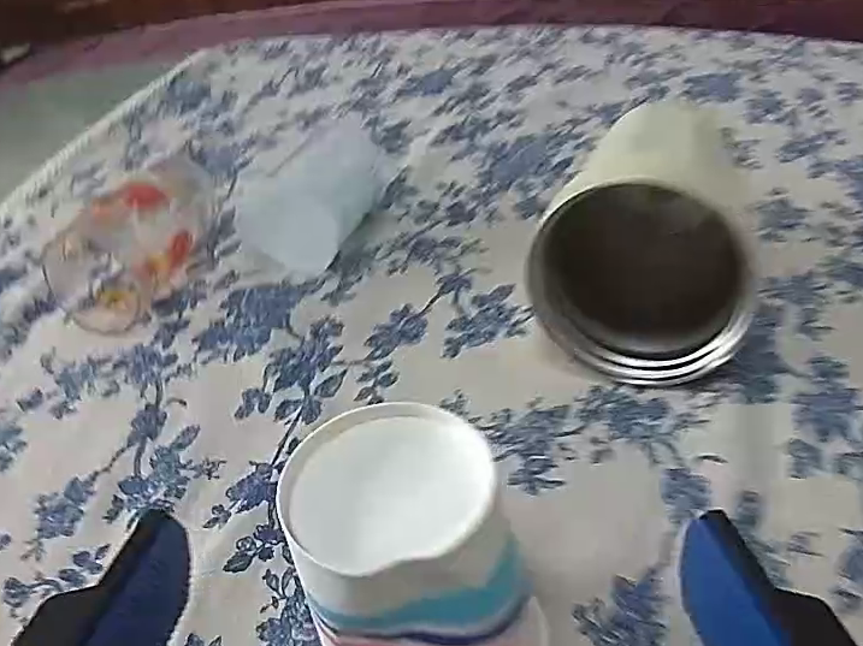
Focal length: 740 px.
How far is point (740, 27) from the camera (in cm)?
95.1
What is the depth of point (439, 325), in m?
0.352
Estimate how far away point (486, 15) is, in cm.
112.5
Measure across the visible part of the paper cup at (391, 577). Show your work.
Physical span ≈ 5.1 cm
Endpoints: (310, 603), (513, 541)
Span in pixels = √((513 - 310)² + (603 - 541)²) = 212 px
